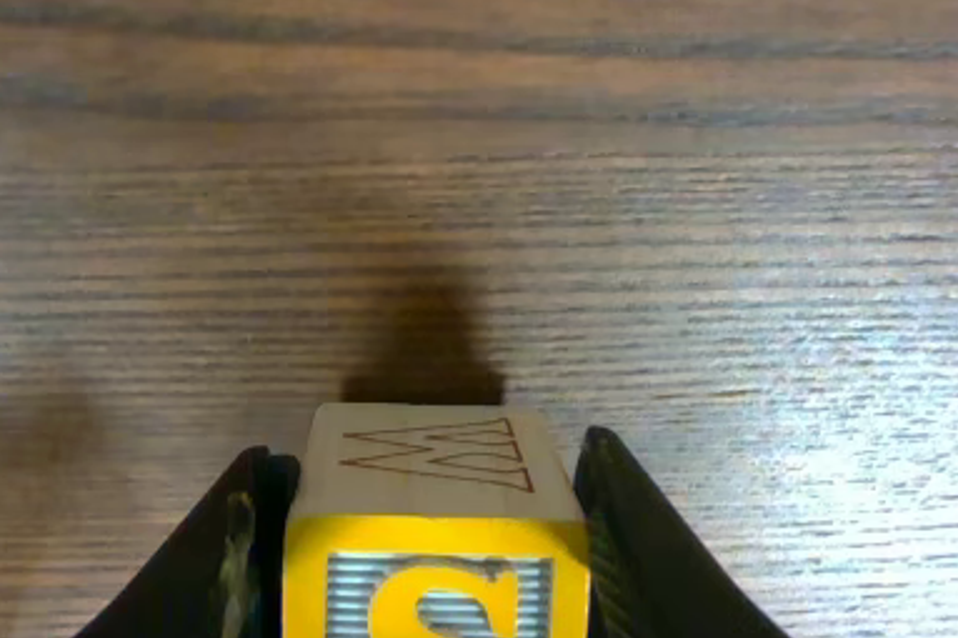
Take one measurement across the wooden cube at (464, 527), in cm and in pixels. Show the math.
Real size ≈ 2.7 cm
Edge pixels: (288, 527), (584, 527)
Apparent size = 584 - 288 = 296 px
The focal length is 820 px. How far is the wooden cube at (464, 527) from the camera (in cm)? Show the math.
Distance from the camera = focal length * real size / apparent size = 820 * 2.7 / 296 = 7.5 cm
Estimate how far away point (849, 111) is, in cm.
10.7
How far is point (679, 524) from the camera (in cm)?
6.9
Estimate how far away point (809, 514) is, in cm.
12.1
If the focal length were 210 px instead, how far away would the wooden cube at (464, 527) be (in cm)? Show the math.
Distance from the camera = focal length * real size / apparent size = 210 * 2.7 / 296 = 1.9 cm
